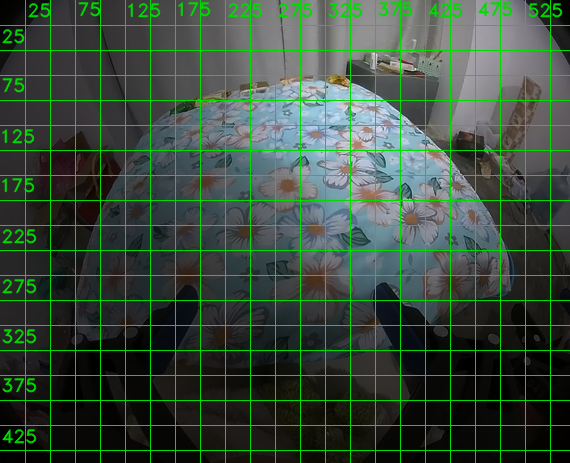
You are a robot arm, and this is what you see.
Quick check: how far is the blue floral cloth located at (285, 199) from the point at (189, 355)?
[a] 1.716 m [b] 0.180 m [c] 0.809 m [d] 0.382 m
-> b
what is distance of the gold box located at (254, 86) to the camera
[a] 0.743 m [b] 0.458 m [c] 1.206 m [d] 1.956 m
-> b
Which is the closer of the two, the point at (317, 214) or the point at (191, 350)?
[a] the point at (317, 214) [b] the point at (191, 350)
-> b
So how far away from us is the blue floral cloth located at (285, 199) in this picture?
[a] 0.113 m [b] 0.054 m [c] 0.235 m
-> c
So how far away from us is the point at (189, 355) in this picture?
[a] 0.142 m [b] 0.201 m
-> a
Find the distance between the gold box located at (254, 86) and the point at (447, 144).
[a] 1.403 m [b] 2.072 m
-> a
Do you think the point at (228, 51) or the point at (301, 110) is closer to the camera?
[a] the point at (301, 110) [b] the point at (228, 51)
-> a
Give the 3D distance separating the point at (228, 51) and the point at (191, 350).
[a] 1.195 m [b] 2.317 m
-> a
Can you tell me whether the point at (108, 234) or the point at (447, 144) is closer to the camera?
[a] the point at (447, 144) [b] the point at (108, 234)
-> b
